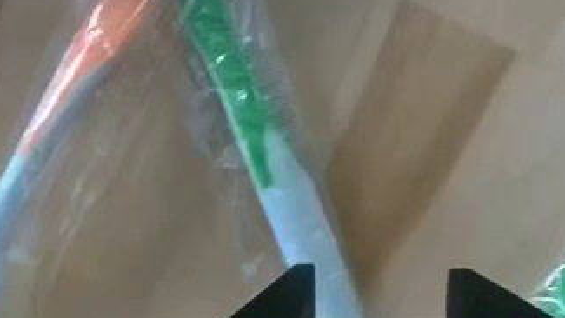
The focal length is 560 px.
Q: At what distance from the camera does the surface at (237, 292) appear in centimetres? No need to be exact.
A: 14 centimetres
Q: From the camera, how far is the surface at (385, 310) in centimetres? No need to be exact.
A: 14 centimetres
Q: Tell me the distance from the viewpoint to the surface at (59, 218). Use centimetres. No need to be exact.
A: 13 centimetres
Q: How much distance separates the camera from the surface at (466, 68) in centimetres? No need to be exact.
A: 14 centimetres
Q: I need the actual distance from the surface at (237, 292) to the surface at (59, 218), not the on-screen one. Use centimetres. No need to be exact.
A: 4 centimetres
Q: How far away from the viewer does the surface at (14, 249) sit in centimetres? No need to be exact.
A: 13 centimetres
